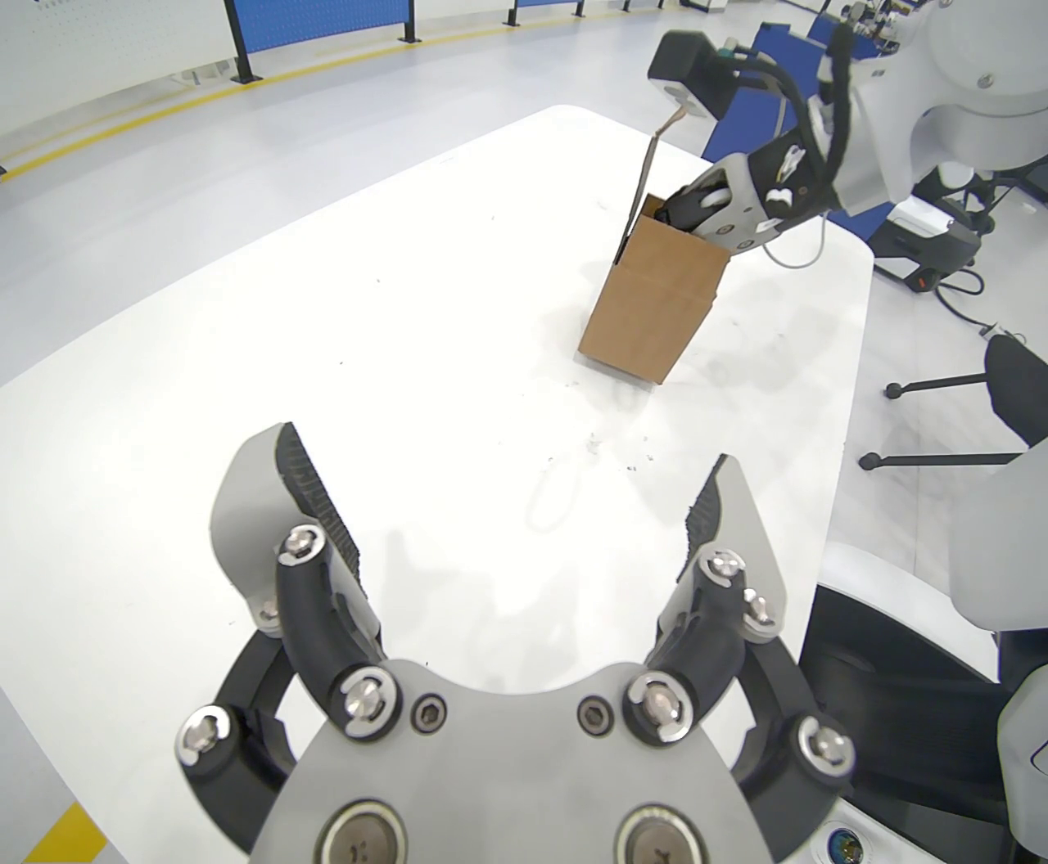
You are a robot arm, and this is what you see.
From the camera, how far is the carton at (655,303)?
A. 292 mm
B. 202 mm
A
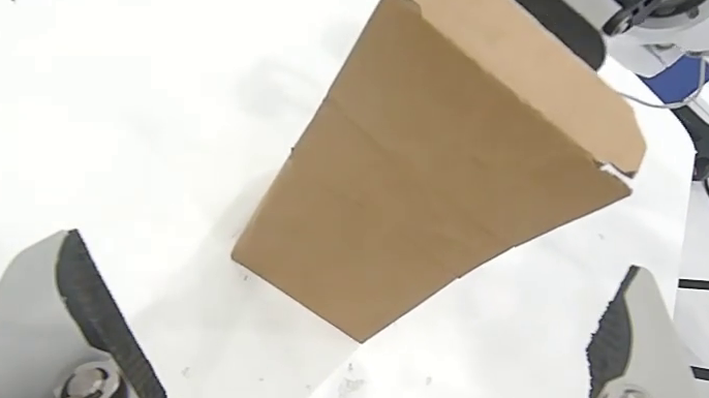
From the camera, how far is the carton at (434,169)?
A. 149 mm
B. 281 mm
A
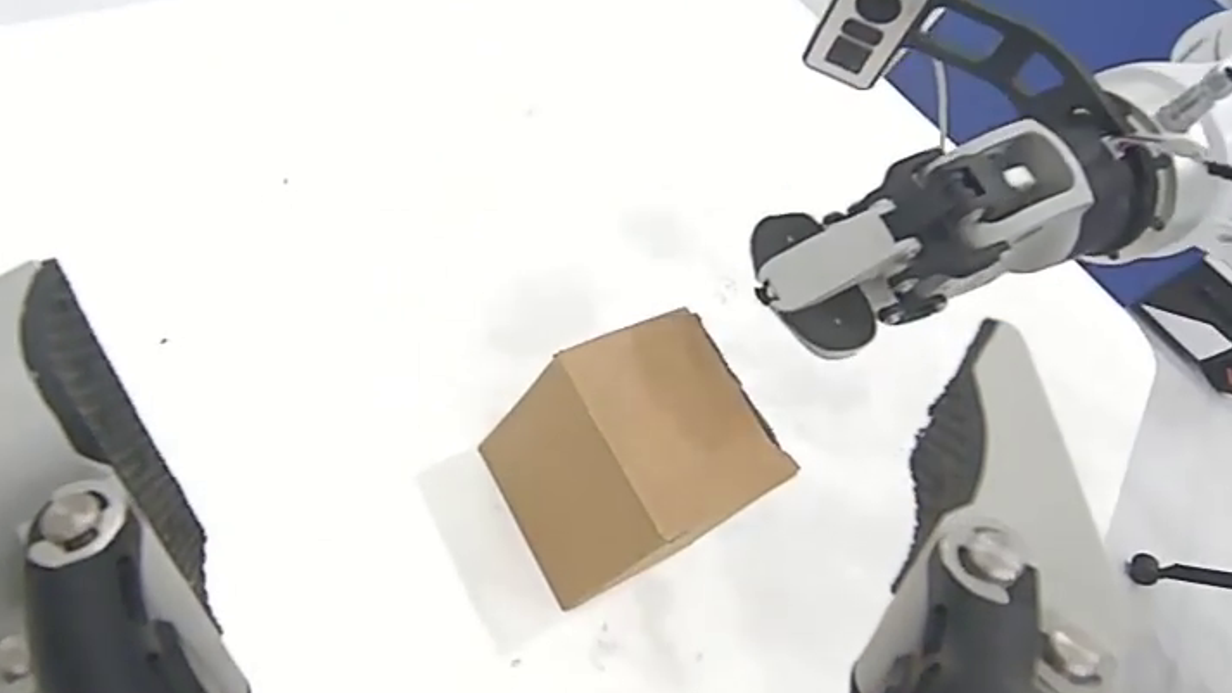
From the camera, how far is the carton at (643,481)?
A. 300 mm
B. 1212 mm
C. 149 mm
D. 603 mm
A
